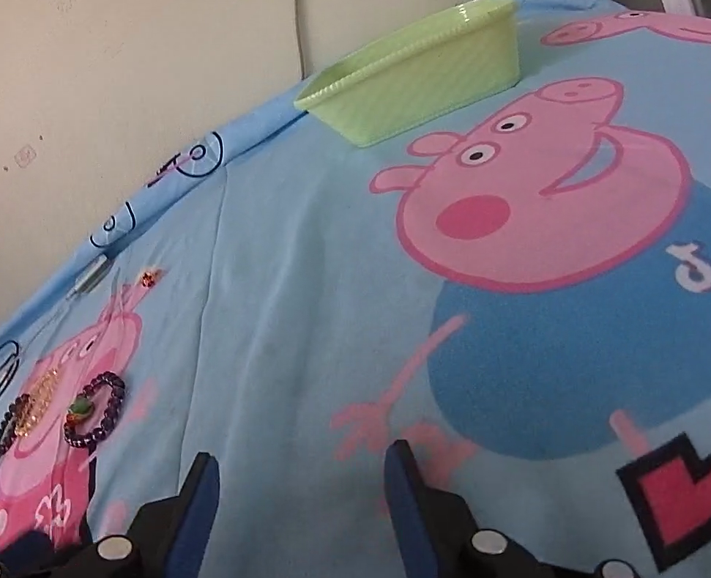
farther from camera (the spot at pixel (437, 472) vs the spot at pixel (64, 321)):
spot at pixel (64, 321)
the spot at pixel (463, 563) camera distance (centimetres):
6.9
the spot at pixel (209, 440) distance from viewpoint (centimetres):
15.6
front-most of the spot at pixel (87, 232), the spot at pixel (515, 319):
spot at pixel (515, 319)
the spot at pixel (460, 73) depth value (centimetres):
25.6
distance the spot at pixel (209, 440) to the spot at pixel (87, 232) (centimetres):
53.2
